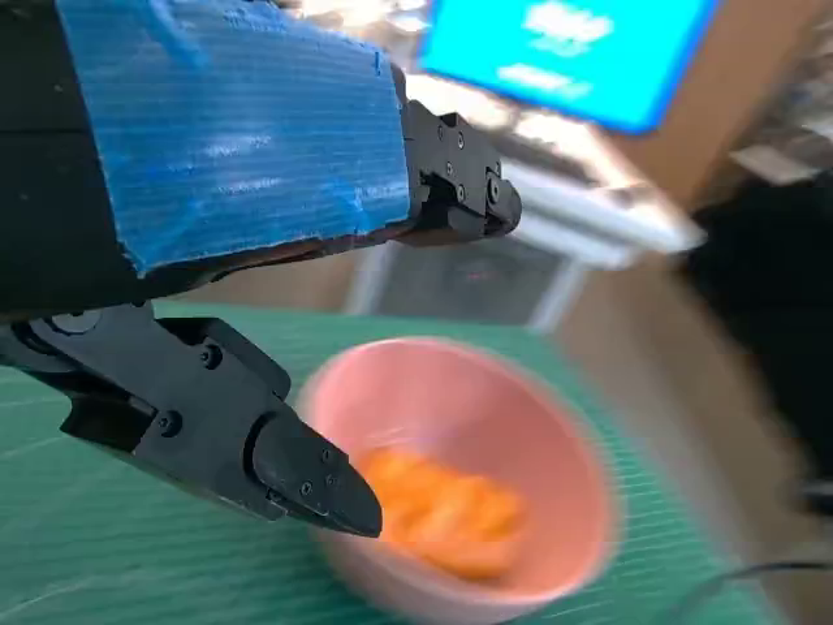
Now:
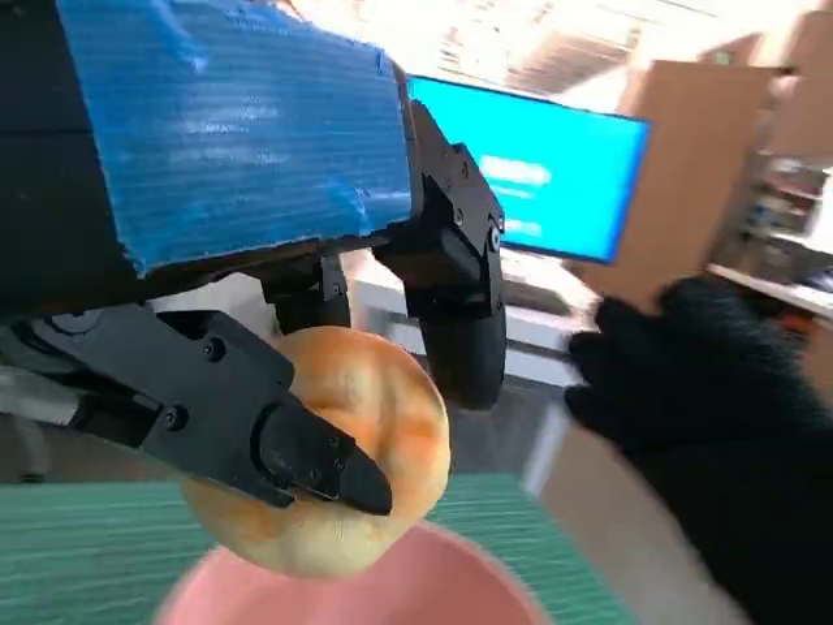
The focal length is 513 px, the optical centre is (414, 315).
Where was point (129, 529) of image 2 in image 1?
[248, 337]
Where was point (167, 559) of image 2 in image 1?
[283, 363]
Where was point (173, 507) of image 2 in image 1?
[279, 323]
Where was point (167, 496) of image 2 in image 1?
[271, 314]
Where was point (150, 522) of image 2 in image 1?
[263, 334]
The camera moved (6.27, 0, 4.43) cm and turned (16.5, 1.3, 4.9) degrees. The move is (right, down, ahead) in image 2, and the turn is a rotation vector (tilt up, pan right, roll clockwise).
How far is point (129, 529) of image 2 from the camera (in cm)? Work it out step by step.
Same point in image 1: (248, 337)
Lens distortion: small
Corrected for the turn = (248, 337) rotated by (-16.5, -1.3, -4.9) degrees = (234, 508)
Parallax in x = 234 - 129 = 105 px
Pixels from centre = 234 - 414 = -180 px
Depth = (focal length * move right - pixels from centre * move ahead) / parallax = (513 * 6.27 - (-180) * 4.43) / 105 = (3216.51 - (-797.4)) / 105 = 4013.91 / 105 = 38.2 cm
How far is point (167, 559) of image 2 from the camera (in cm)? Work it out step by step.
Same point in image 1: (283, 363)
Lens distortion: small
Corrected for the turn = (283, 363) rotated by (-16.5, -1.3, -4.9) degrees = (272, 534)
Parallax in x = 272 - 167 = 105 px
Pixels from centre = 272 - 414 = -142 px
Depth = (focal length * move right - pixels from centre * move ahead) / parallax = (513 * 6.27 - (-142) * 4.43) / 105 = (3216.51 - (-629.06)) / 105 = 3845.57 / 105 = 36.6 cm
